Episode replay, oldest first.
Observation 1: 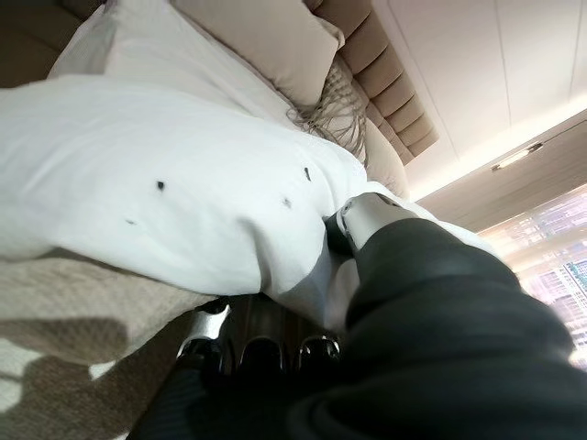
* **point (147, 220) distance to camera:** 0.096 meters
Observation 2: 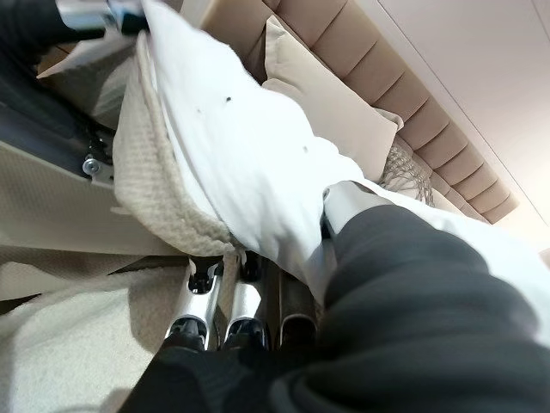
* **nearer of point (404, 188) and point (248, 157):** point (248, 157)
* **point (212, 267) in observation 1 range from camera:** 0.101 meters
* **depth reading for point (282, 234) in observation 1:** 0.102 meters
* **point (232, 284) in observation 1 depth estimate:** 0.105 meters
